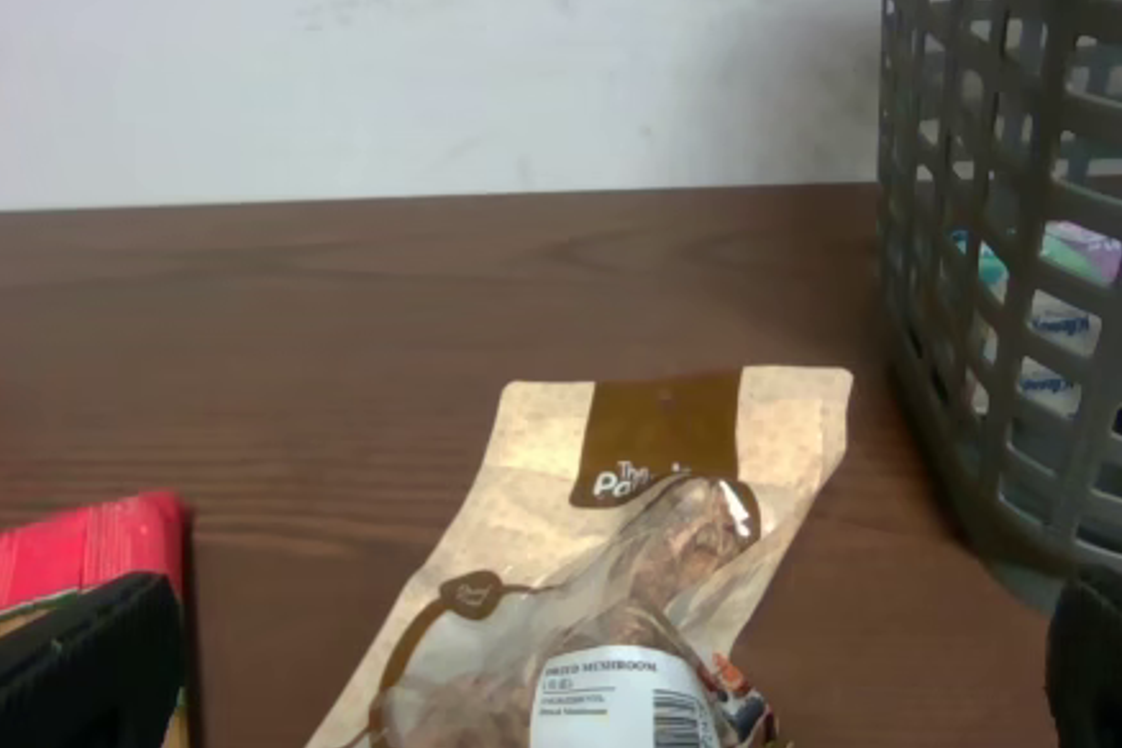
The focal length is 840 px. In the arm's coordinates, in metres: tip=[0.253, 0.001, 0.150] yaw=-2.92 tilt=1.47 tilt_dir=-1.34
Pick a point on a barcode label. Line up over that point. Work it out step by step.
Barcode label: pixel (680, 741)
Where the gripper would land: below the image
Offset right in the image ≈ 0.022 m
Offset up in the image ≈ 0.057 m
Image right, in the arm's axes = (cos(yaw), sin(yaw)) = (cos(-2.92), sin(-2.92)) = (-0.976, -0.220)
Image up, in the arm's axes = (-sin(yaw), cos(yaw)) = (0.220, -0.976)
Move = offset right · image right + offset up · image up = 0.022 · (-0.976, -0.220) + 0.057 · (0.220, -0.976) = (-0.009, -0.060) m
Target = tip + move = (0.253, 0.001) + (-0.009, -0.060) = (0.244, -0.059) m
Distance to move = √((-0.009)² + (-0.060)²) = 0.061 m
Lined up already (within 0.02 m)? 0.061 ≥ 0.02, so no
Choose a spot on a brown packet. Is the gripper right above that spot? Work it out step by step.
Brown packet: pixel (600, 567)
Where the gripper would land: below the image
Offset right in the image ≈ 0.004 m
Offset up in the image ≈ 0.137 m
Image right, in the arm's axes = (cos(yaw), sin(yaw)) = (cos(-2.92), sin(-2.92)) = (-0.976, -0.220)
Image up, in the arm's axes = (-sin(yaw), cos(yaw)) = (0.220, -0.976)
Move = offset right · image right + offset up · image up = 0.004 · (-0.976, -0.220) + 0.137 · (0.220, -0.976) = (0.026, -0.135) m
Target = tip + move = (0.253, 0.001) + (0.026, -0.135) = (0.279, -0.134) m
Distance to move = √(0.026² + (-0.135)²) = 0.137 m
Lined up (within 0.02 m)? 0.137 ≥ 0.02, so no
